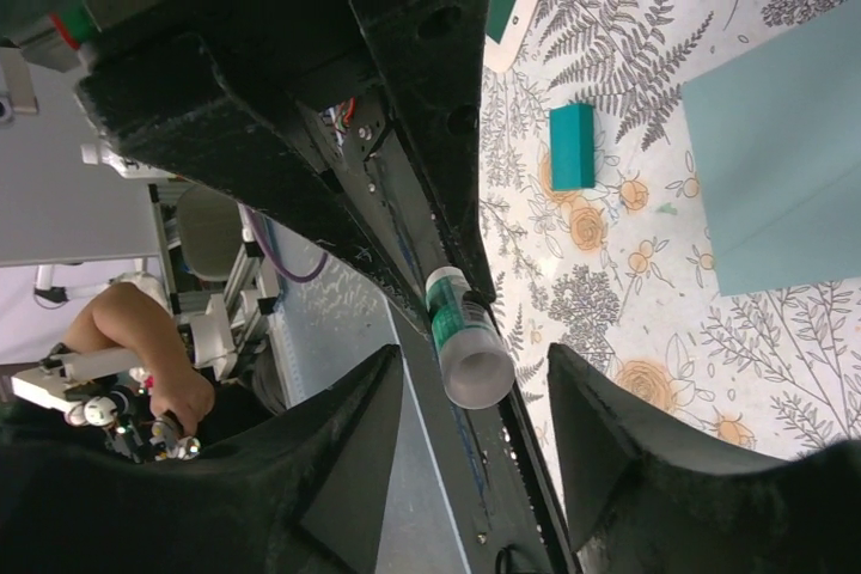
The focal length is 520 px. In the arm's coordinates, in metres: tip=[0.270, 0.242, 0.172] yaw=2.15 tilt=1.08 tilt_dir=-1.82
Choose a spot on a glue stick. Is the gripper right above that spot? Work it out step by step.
Glue stick: pixel (477, 367)
Going straight down, the gripper lands at: (474, 356)
Gap right in the picture ≈ 0.009 m
Gap up in the picture ≈ -0.001 m
Picture right, in the arm's axes = (cos(yaw), sin(yaw)) = (cos(2.15), sin(2.15)) = (-0.547, 0.837)
Picture up, in the arm's axes = (-sin(yaw), cos(yaw)) = (-0.837, -0.547)
Move = gap right × picture right + gap up × picture up = 0.009 × (-0.547, 0.837) + (-0.001) × (-0.837, -0.547) = (-0.004, 0.008) m
Target = tip + move = (0.270, 0.242) + (-0.004, 0.008) = (0.266, 0.250) m
Length of the move = √((-0.004)² + 0.008²) = 0.009 m
Lined up (within 0.02 m)? 0.009 < 0.02, so yes
